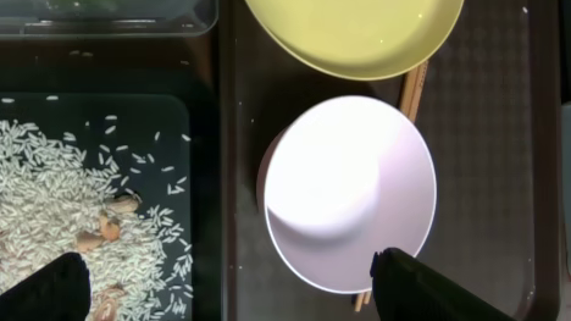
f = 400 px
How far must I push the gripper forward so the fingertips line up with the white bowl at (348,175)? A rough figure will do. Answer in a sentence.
In the pointing direction, the distance still to close between the jaws and the white bowl at (348,175) is 0.17 metres.
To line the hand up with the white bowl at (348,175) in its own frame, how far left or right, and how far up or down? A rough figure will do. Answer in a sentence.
To line the gripper up with the white bowl at (348,175) in its own frame, it should move 0.09 metres right and 0.08 metres down.
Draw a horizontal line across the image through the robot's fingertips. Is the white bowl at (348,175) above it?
Yes.
